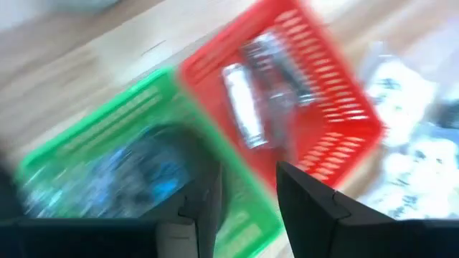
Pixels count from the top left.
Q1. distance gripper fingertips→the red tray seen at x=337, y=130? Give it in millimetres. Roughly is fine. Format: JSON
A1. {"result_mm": 163}

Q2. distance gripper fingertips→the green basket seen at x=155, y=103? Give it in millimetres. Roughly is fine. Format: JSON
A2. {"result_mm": 93}

